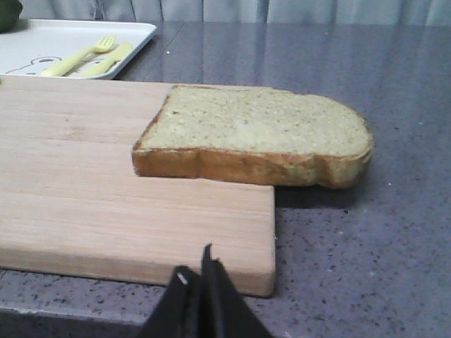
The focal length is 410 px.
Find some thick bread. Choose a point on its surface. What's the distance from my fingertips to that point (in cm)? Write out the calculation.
Where the fingertips would meet: pixel (202, 295), depth: about 11.7 cm
Thick bread: pixel (304, 148), depth: about 24.2 cm
Forward = object depth - fingertip depth = 24.2 - 11.7 = 12.5 cm
Right of the fingertips: about 6.4 cm
Down from the fingertips: about -5.2 cm
Total distance = sqrt(forward^2 + right^2 + down^2) = sqrt(12.5^2 + 6.4^2 + (-5.2)^2) = 15.0 cm
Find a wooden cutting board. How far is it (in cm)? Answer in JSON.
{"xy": [35, 188], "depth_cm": 24.0}
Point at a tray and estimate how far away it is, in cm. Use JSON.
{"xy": [23, 50], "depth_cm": 54.2}
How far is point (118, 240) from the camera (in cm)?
20.1
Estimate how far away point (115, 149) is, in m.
0.281
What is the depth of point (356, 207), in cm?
25.0
